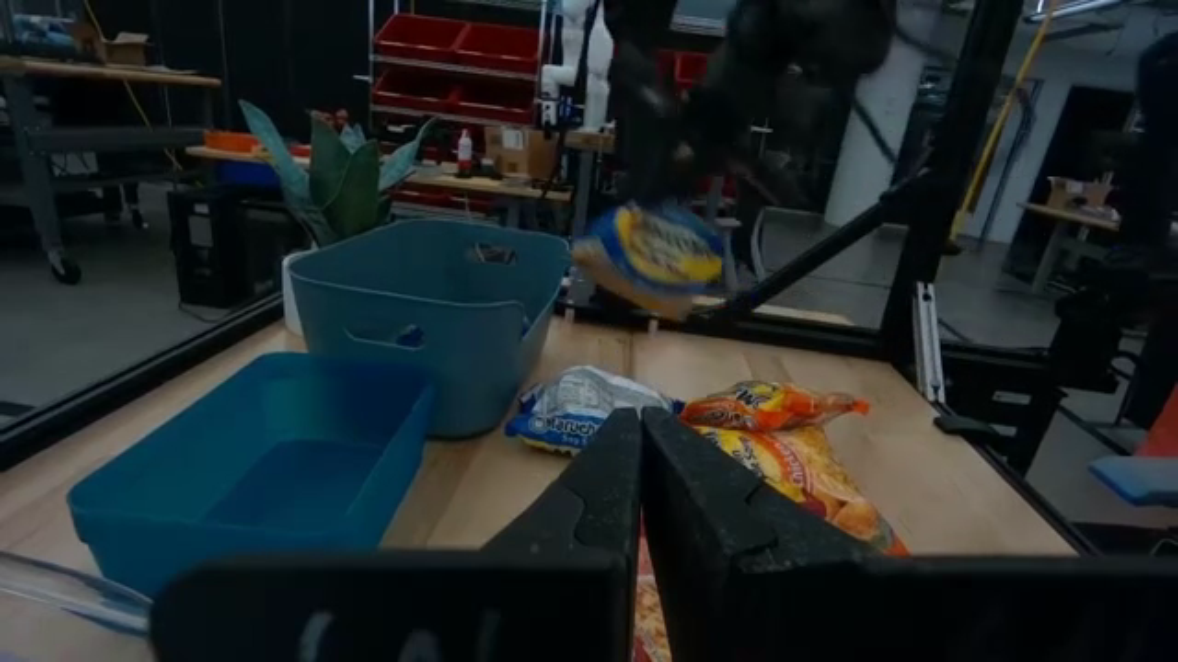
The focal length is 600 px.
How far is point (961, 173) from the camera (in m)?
0.668
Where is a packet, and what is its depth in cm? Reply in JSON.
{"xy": [759, 405], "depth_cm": 47.6}
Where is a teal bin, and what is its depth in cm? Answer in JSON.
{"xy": [451, 306], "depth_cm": 41.2}
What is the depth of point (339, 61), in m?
3.418
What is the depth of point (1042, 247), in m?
4.428
